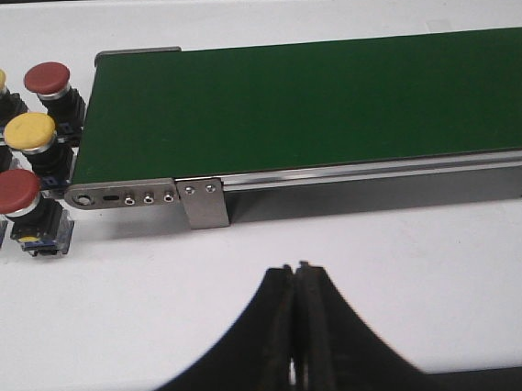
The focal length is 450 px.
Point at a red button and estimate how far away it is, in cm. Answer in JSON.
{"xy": [48, 78], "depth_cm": 39.6}
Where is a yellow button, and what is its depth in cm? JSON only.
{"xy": [29, 131], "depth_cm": 36.1}
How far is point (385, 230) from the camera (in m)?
0.396
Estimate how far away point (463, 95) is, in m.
0.392
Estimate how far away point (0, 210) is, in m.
0.318
